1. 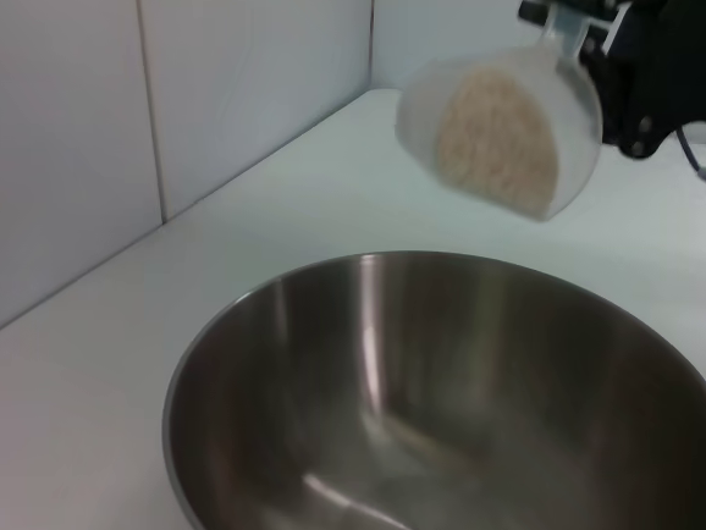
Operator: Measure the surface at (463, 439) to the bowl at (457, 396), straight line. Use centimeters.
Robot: 2.4
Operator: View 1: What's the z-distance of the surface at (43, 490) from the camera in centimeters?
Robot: 37.1
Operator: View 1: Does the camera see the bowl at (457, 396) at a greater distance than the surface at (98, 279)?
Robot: no
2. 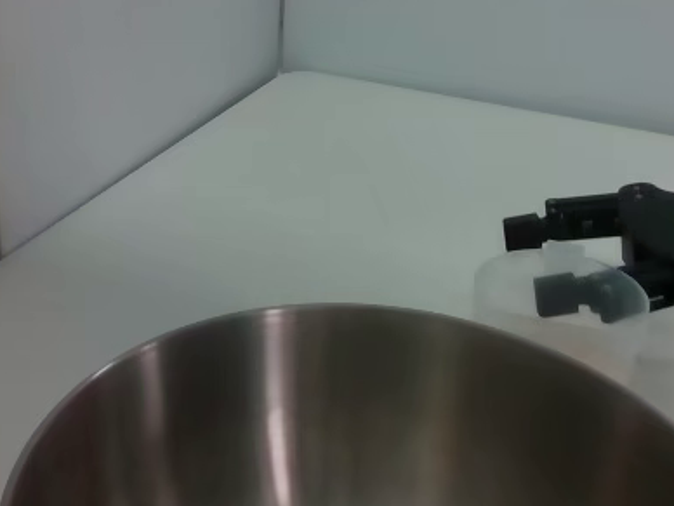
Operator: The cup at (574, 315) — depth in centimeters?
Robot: 48.2
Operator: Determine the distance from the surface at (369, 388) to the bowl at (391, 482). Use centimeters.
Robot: 3.8
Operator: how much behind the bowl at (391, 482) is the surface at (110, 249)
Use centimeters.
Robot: 20.1
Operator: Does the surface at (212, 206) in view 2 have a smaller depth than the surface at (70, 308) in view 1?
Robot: no
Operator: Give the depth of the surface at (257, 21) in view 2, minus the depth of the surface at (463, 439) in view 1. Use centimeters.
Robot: 46.5
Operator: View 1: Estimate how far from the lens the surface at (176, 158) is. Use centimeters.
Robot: 59.4
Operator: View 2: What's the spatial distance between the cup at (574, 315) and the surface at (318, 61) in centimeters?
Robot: 49.7
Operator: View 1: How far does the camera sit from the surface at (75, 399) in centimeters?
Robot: 42.7
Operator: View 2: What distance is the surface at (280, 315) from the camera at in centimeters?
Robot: 42.0
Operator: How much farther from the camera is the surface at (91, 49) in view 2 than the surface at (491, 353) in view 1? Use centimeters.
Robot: 24.0
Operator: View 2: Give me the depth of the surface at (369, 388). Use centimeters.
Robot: 43.0
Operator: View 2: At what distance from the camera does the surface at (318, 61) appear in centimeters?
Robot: 92.3
